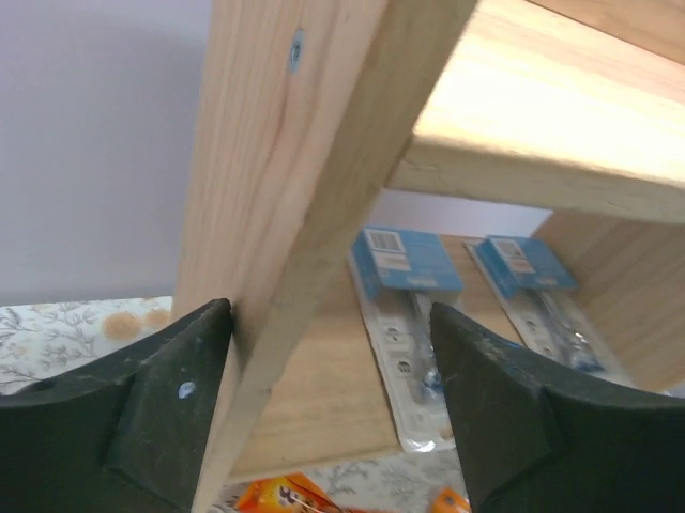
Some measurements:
The estimated depth of point (x=323, y=119) from the camera is 85 mm.
The image puts point (x=476, y=410) at a depth of 102 mm.
The distance between the camera and point (x=490, y=475) comes out to 94 mm.
The segment joining point (x=476, y=410) and point (x=410, y=274) has a length of 252 mm.
